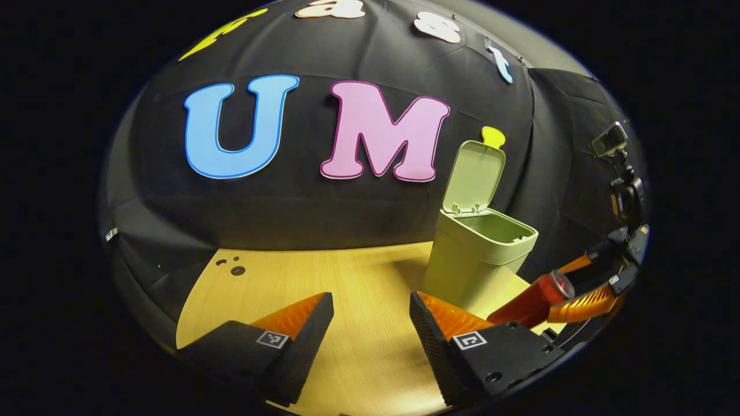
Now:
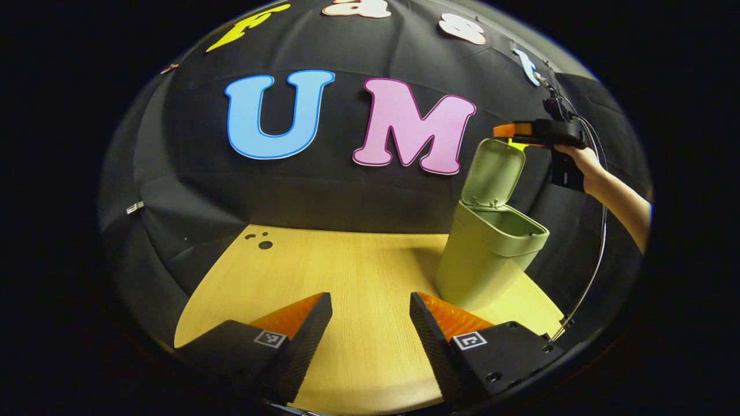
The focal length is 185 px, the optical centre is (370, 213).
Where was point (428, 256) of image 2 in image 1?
[411, 268]
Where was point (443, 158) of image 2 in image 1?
[418, 164]
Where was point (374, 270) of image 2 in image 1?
[356, 290]
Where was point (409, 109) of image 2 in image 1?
[379, 113]
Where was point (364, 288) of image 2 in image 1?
[349, 311]
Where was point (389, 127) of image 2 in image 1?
[359, 134]
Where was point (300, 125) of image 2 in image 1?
[261, 138]
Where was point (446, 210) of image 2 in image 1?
[424, 219]
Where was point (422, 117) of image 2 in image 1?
[394, 121]
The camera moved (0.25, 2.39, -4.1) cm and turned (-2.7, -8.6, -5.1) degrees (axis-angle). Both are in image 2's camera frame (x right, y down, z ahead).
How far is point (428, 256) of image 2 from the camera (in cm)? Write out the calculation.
Same point in image 1: (411, 268)
Lens distortion: too large to triangulate
Depth ≈ 59.9 cm
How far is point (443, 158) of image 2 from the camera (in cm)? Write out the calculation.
Same point in image 1: (418, 164)
Lens distortion: too large to triangulate
Depth ≈ 50.8 cm
